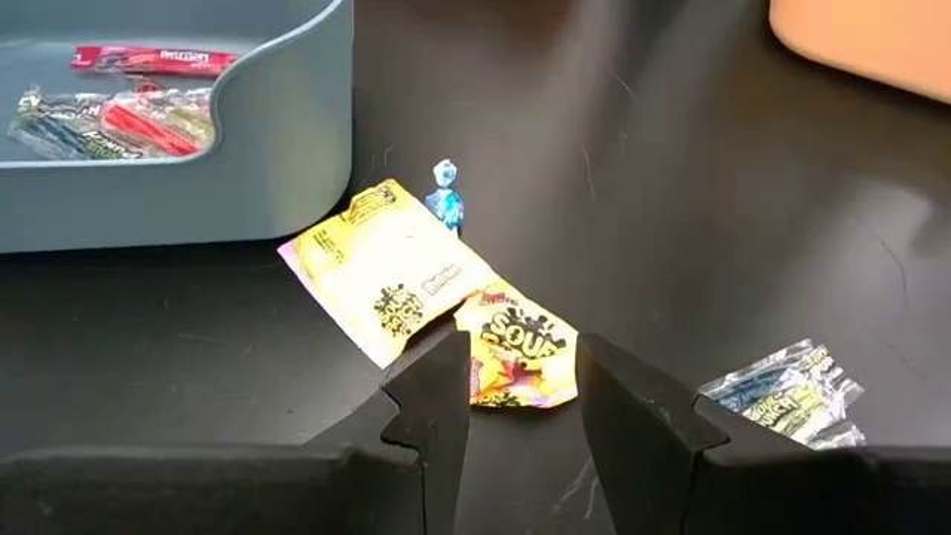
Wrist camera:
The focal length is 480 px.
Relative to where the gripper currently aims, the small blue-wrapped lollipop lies 2.9 cm left and 0.4 cm up.
